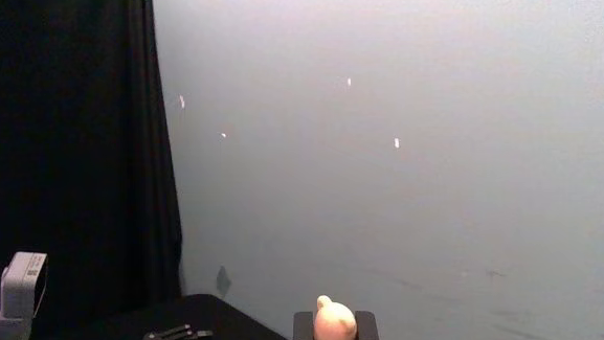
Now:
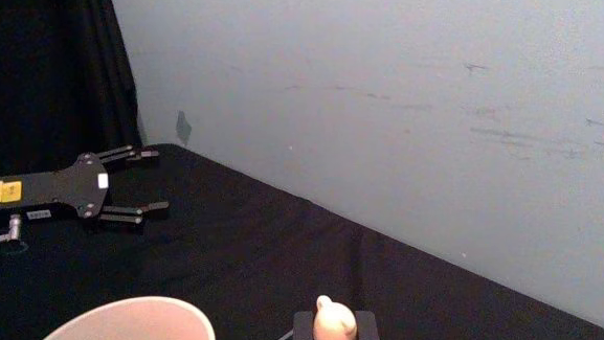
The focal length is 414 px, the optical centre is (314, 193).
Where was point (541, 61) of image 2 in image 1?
[554, 278]
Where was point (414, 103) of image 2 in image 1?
[442, 295]
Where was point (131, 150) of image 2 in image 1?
[188, 329]
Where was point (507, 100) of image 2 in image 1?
[527, 307]
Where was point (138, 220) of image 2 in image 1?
out of view
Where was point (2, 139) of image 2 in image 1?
[58, 285]
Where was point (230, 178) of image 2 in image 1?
[265, 338]
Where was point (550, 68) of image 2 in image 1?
[562, 285]
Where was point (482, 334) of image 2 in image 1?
out of view
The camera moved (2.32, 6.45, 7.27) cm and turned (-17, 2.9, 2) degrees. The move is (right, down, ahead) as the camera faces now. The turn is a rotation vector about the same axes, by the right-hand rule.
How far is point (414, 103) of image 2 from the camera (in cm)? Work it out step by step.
Match in image 1: (442, 295)
Lens distortion: small
Corrected for the turn = (442, 295) rotated by (17, -2.9, -2) degrees = (417, 166)
Disparity in y = 166 − 103 = 63 px
Pixels from centre = 166 − 193 = -27 px
Depth = (focal length × move down − pixels from centre × move ahead) ÷ disparity = (414 × 6.45 − (-27) × 7.27) ÷ 63 = (2670.3 − (-196.29)) ÷ 63 = 2866.59 ÷ 63 = 45.5 cm
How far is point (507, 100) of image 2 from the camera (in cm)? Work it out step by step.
Match in image 1: (527, 307)
Lens distortion: small
Corrected for the turn = (527, 307) rotated by (17, -2.9, -2) degrees = (496, 174)
Disparity in y = 174 − 100 = 74 px
Pixels from centre = 174 − 193 = -19 px
Depth = (focal length × move down − pixels from centre × move ahead) ÷ disparity = (414 × 6.45 − (-19) × 7.27) ÷ 74 = (2670.3 − (-138.13)) ÷ 74 = 2808.43 ÷ 74 = 38.0 cm
